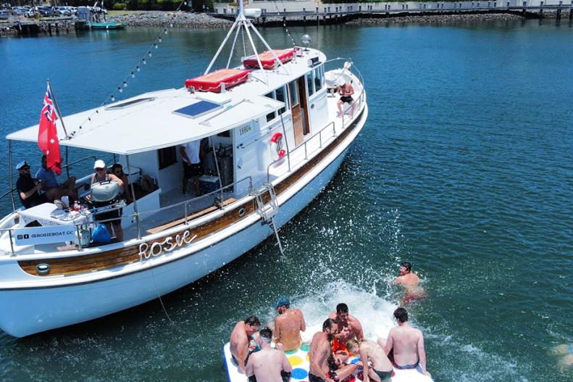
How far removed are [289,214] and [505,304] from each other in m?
5.89

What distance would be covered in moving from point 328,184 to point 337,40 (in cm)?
4675

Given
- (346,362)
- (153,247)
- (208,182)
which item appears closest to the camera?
(346,362)

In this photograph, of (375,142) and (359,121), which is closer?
(359,121)

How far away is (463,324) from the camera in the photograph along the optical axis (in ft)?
36.3

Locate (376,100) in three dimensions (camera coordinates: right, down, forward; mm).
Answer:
(5106, -5148, 30790)

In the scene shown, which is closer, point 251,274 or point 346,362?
point 346,362

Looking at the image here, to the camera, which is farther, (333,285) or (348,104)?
(348,104)

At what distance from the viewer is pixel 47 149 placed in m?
10.1

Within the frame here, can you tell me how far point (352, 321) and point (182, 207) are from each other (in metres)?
5.16

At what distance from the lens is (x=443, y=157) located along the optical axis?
20771 millimetres

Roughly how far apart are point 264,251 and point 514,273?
240 inches

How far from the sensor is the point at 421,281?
12619mm

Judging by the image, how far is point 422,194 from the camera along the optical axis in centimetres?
1753

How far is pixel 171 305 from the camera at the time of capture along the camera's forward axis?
12.0m

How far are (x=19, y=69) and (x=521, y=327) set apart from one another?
157 ft

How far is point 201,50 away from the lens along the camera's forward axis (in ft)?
179

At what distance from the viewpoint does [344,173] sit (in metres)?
19.4

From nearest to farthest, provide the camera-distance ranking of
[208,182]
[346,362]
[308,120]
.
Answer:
1. [346,362]
2. [208,182]
3. [308,120]

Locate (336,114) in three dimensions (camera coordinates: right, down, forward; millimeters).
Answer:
(1793, -2754, 19452)

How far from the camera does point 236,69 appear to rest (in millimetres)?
16737

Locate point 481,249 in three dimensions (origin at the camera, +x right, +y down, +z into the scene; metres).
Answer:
(5.01, 1.51, 13.97)

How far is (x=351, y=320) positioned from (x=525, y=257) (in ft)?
20.8
